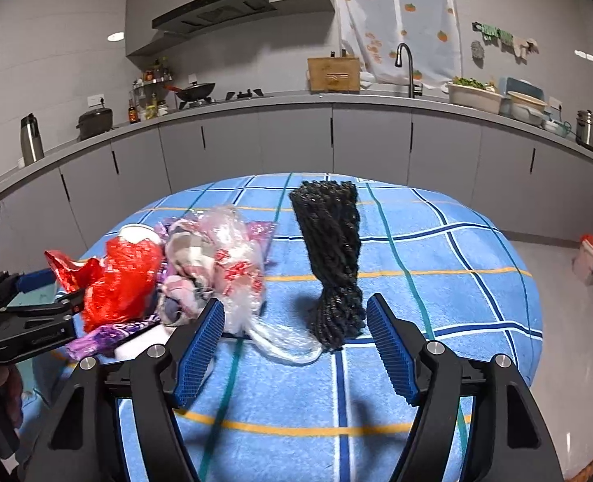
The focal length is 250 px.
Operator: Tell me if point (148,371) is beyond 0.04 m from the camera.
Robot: Yes
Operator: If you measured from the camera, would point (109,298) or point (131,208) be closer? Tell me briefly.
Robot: Checking point (109,298) against point (131,208), the one with less depth is point (109,298).
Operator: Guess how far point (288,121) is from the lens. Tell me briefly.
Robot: The range from the camera to point (288,121) is 1.311 m.
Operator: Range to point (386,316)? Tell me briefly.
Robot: The distance between the lens and point (386,316) is 0.094 m.
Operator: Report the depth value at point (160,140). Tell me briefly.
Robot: From where the picture was taken, point (160,140) is about 1.581 m away.
